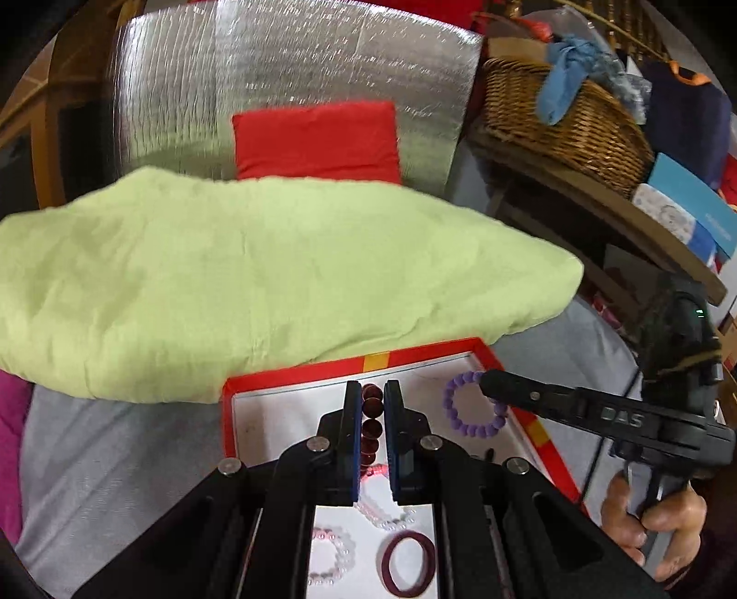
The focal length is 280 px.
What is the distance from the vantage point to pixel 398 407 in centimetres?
9.8

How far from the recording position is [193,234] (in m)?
0.249

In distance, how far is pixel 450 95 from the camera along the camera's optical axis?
587 millimetres

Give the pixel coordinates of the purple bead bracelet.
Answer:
[470, 428]

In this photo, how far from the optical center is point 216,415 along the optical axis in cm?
21.8

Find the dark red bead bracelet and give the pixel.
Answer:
(371, 426)

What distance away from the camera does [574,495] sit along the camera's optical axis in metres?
0.166

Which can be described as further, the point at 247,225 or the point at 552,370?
the point at 552,370

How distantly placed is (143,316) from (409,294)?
0.254 m

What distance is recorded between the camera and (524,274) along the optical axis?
0.330m

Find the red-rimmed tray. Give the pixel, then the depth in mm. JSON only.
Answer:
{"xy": [294, 375], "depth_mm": 235}

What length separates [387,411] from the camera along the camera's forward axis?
0.099 m

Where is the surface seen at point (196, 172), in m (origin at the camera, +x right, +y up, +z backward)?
(-0.453, 0.380, -0.576)

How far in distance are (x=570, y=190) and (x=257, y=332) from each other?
2.172 ft

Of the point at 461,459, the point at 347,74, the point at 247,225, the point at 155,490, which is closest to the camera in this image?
the point at 461,459

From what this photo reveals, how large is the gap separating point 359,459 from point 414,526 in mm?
156

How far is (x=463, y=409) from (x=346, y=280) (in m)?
0.167

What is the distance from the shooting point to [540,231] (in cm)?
77.0

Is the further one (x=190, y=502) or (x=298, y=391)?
(x=298, y=391)

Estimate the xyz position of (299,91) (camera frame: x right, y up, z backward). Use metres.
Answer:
(-0.170, 0.557, -0.523)
